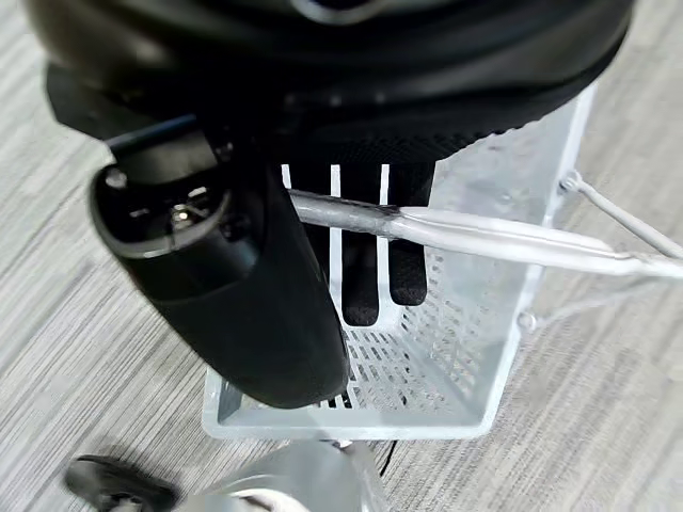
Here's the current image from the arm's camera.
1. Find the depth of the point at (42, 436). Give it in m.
0.612 metres
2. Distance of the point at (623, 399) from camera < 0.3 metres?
No
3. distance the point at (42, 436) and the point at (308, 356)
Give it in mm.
843 millimetres
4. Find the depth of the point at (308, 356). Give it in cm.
7.4 centimetres
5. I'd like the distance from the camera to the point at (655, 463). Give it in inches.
24.0 inches
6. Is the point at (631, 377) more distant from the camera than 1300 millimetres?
No
